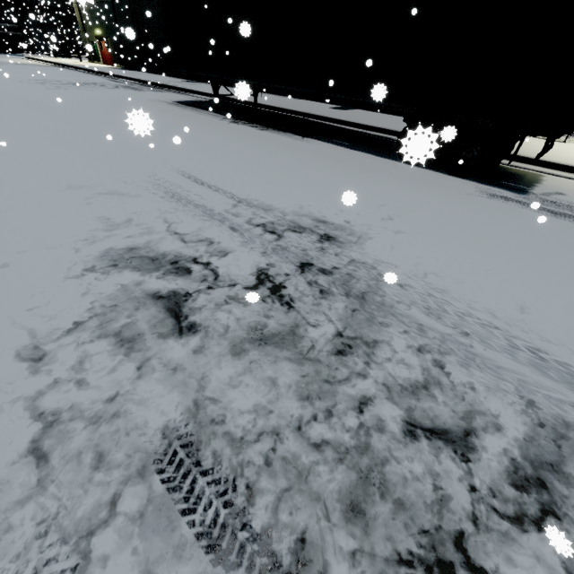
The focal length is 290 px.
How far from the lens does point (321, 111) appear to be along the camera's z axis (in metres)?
13.4

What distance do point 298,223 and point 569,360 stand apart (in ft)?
11.1

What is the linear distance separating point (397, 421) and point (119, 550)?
5.66ft

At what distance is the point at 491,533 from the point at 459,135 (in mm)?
7797

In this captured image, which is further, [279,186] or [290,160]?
[290,160]

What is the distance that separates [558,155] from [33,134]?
15.3 meters

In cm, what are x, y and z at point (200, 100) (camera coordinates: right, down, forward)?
(-470, -1015, 1558)

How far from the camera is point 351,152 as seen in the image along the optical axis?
8.40 meters

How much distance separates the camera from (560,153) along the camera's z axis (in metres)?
9.45

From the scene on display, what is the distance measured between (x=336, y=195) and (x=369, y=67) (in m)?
4.71

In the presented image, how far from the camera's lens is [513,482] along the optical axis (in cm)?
175

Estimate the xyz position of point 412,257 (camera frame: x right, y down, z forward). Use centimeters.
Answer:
(166, -39, 380)

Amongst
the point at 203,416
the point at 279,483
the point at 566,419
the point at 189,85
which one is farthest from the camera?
the point at 189,85

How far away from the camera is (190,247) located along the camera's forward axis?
3572 mm

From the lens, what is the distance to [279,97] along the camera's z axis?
1738 cm

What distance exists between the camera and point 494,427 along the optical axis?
2.03 m

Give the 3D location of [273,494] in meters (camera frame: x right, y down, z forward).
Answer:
(-0.08, 1.16, 1.60)

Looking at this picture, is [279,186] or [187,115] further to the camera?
[187,115]

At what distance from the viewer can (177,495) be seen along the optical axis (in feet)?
5.14

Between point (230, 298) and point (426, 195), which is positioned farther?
point (426, 195)

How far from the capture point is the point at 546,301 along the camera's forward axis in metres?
3.26

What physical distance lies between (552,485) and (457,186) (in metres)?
6.32

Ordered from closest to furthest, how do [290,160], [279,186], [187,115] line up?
[279,186], [290,160], [187,115]
